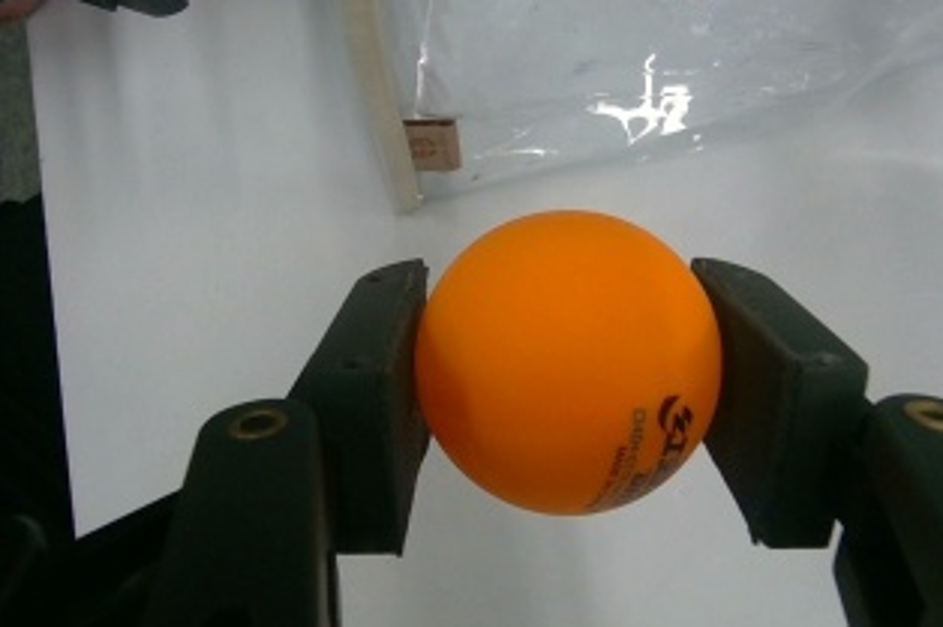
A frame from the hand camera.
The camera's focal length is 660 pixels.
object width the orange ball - 43 mm.
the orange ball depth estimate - 83 mm.
